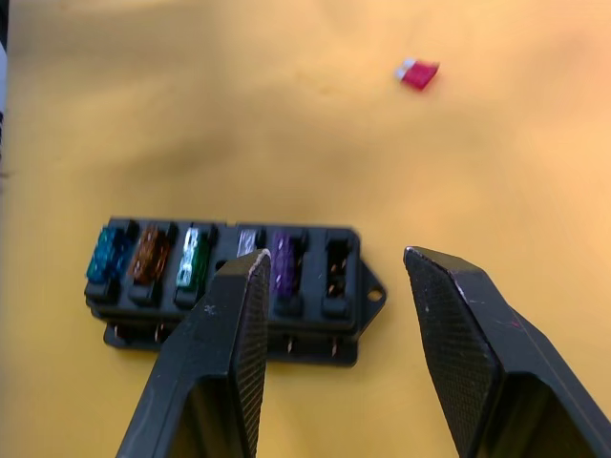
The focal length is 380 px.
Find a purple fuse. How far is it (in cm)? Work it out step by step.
Location: (283, 255)
Edges: (283, 233), (283, 296)
Size in pixels = 296 - 233 = 63 px
Actual size ≈ 2.2 cm
Distance from the camera = focal length * actual size / size in pixels = 380 * 2.2 / 63 = 13.3 cm
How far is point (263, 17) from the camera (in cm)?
22.1
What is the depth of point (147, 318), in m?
0.125
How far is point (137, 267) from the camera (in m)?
0.120
